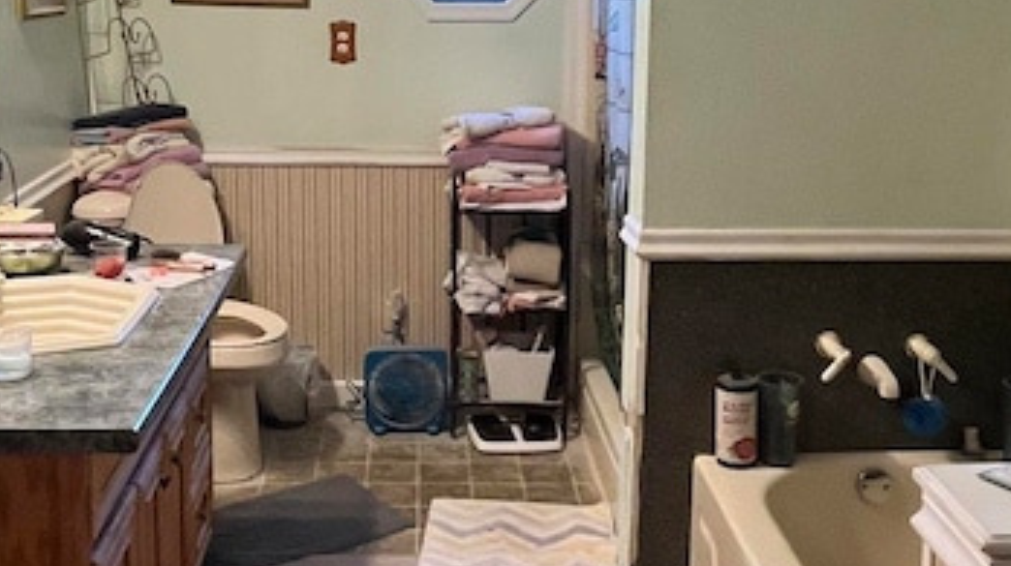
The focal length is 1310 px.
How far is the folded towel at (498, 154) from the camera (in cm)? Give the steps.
Opposite edges: (446, 157), (564, 148)
Actual span ≈ 35.1 cm
Span in pixels = √((564 - 446)² + (157 - 148)²) = 118 px
Distance from the camera = focal length · actual span / span in pixels = 1310 · 35.1 / 118 = 389.7 cm
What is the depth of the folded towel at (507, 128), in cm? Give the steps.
Opposite edges: (440, 135), (559, 125)
Actual span ≈ 36.1 cm
Span in pixels = √((559 - 440)² + (135 - 125)²) = 119 px
Distance from the camera = focal length · actual span / span in pixels = 1310 · 36.1 / 119 = 397.4 cm
